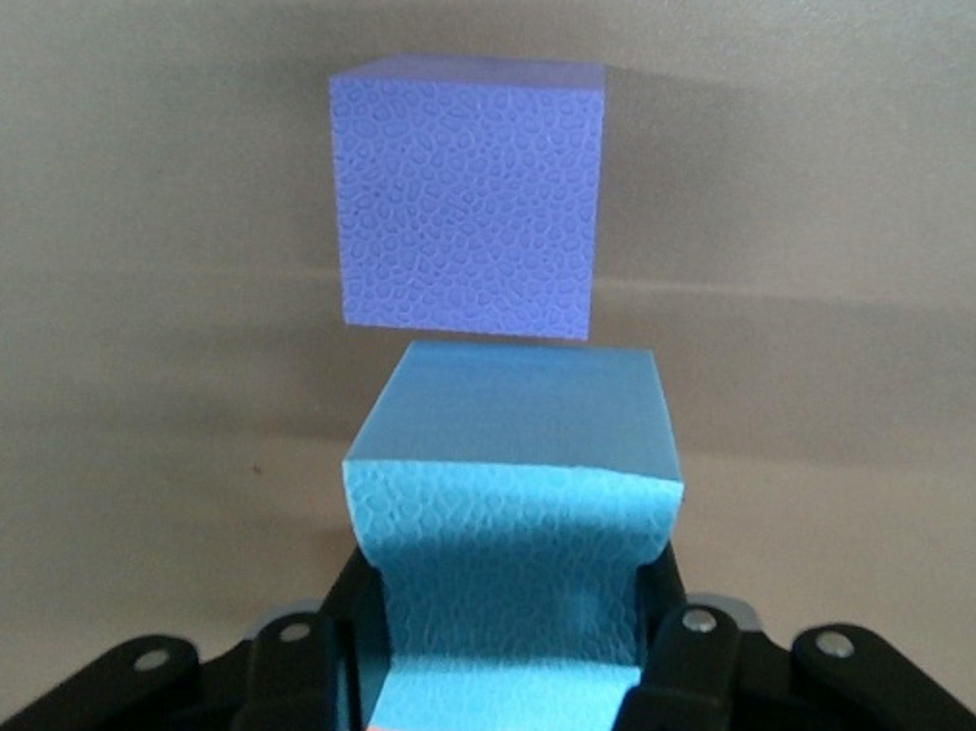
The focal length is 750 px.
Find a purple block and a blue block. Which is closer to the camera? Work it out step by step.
Purple block: at (465, 157), depth ≈ 16.7 cm
Blue block: at (512, 475), depth ≈ 12.9 cm
Comparison: 12.9 < 16.7
Answer: blue block
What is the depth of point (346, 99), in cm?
16.2
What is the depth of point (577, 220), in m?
0.171
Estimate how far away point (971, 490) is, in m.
0.266
